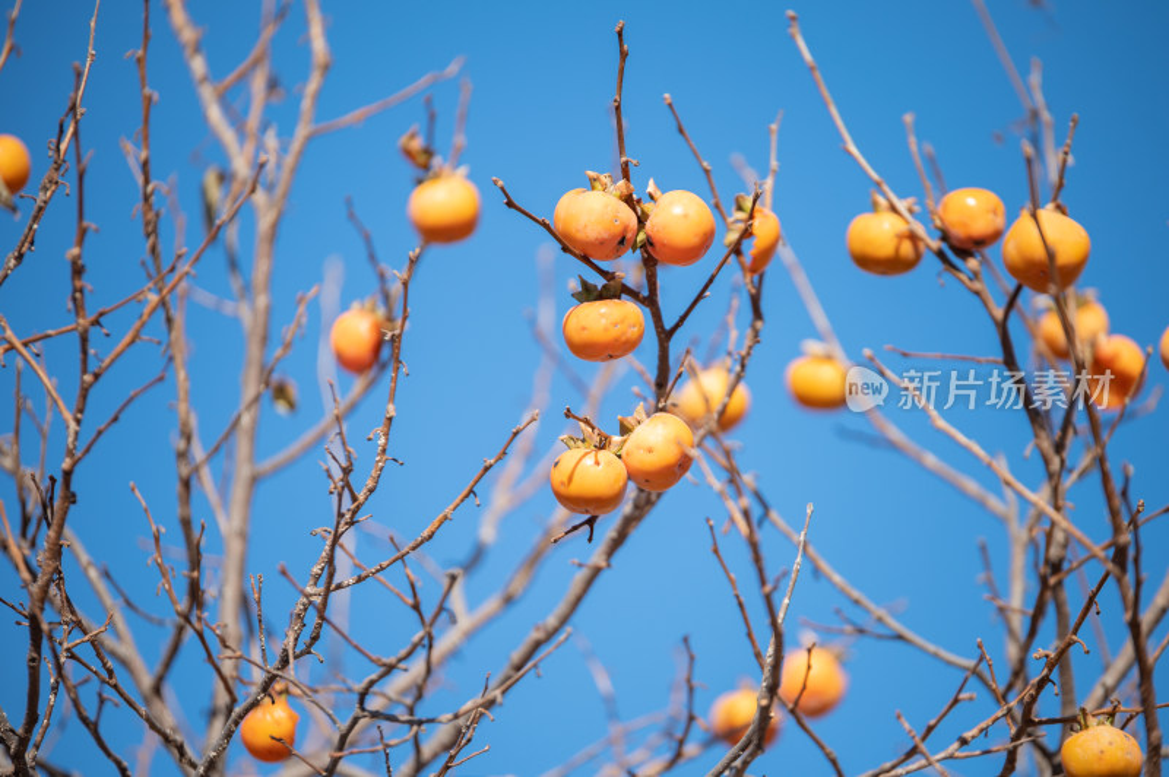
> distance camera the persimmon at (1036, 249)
0.932 meters
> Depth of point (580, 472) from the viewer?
0.880 meters
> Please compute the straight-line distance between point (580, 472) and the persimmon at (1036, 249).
0.357 meters
